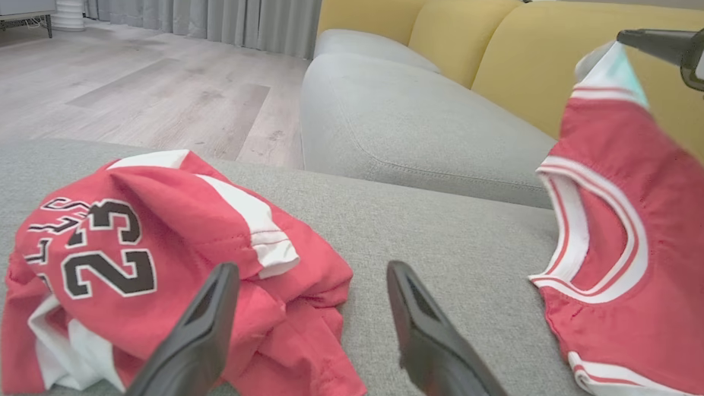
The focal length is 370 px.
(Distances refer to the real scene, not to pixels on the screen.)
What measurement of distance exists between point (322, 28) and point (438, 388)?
2.973 metres

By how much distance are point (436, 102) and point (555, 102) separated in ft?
1.271

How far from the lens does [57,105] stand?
1.343 metres

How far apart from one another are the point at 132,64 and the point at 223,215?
2.413m

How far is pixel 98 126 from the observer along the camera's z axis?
126.6cm

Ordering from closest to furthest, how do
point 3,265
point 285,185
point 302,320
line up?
point 302,320 → point 3,265 → point 285,185

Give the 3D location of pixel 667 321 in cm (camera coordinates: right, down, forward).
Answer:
(21.0, 8.3, 25.5)

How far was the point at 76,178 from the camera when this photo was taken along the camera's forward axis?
0.300m

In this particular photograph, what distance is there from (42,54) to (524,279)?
8.334 ft

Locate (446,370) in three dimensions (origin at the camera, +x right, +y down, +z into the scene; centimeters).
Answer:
(1.8, 3.3, 7.0)

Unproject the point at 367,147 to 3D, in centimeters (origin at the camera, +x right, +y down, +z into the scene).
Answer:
(2.6, -8.6, 67.3)

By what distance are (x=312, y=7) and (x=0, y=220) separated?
11.567 feet

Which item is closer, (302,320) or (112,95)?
(302,320)

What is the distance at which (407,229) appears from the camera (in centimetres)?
32.1

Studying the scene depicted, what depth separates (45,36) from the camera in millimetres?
2241

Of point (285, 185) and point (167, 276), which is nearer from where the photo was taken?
point (167, 276)

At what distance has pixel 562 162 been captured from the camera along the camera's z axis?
365 mm

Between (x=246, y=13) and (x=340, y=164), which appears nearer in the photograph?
(x=340, y=164)

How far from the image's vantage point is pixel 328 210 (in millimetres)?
323

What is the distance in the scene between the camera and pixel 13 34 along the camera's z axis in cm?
211.8

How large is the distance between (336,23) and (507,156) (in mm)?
2322

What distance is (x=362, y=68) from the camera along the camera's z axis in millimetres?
1190

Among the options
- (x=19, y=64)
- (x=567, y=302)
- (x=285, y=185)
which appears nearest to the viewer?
(x=567, y=302)
